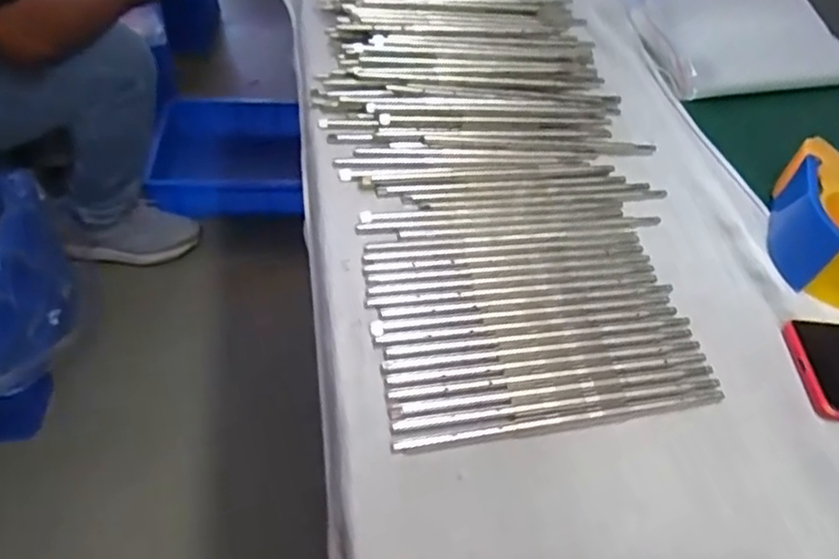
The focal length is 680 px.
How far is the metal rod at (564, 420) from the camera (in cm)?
42.1
